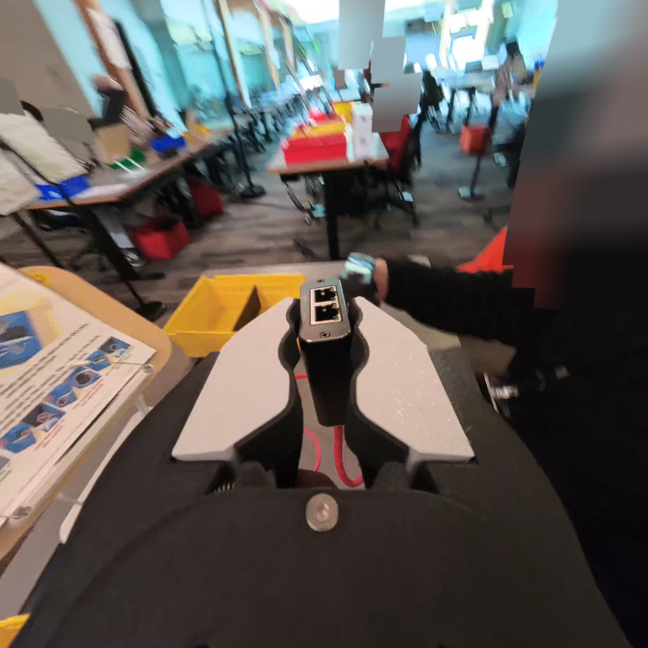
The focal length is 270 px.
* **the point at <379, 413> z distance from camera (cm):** 7.1
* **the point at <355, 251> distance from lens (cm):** 240.8
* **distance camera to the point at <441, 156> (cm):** 417.1
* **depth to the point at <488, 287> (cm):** 50.7
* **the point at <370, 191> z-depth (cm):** 272.5
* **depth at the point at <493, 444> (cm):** 6.4
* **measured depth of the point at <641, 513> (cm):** 30.3
